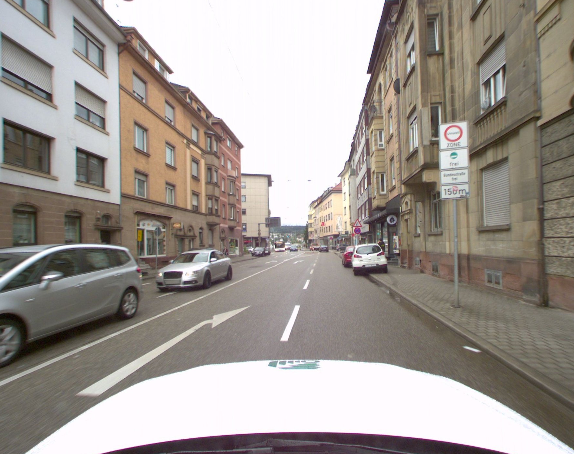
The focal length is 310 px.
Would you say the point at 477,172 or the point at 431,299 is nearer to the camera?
the point at 431,299

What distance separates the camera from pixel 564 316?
5.70 metres

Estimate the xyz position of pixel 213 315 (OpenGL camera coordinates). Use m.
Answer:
(-1.64, -1.93, -6.90)

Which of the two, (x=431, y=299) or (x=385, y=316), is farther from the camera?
(x=431, y=299)

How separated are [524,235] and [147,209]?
70.6ft

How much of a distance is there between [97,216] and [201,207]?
593 inches

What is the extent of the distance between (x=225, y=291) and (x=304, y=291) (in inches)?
106

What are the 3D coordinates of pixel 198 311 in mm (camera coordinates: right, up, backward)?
(-2068, -1955, -7268)

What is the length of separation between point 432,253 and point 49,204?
16.9m

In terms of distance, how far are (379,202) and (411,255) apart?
7.18 metres

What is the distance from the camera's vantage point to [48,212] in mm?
14238

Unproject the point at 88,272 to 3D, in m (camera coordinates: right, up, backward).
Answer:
(-3.64, -0.83, -5.76)

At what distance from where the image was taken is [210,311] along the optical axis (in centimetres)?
734

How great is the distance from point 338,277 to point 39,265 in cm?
1180

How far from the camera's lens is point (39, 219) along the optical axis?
1386cm

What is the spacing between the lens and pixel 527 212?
7169 mm

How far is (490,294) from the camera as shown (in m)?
8.27

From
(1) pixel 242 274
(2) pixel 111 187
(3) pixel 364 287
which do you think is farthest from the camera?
(2) pixel 111 187

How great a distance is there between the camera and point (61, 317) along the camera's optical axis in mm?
5037

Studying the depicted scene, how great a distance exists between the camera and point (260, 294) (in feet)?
32.4

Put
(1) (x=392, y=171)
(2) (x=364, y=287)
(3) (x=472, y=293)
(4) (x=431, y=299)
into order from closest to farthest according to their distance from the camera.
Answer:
(4) (x=431, y=299)
(3) (x=472, y=293)
(2) (x=364, y=287)
(1) (x=392, y=171)

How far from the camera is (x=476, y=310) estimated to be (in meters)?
6.44

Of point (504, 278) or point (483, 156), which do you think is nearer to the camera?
point (504, 278)
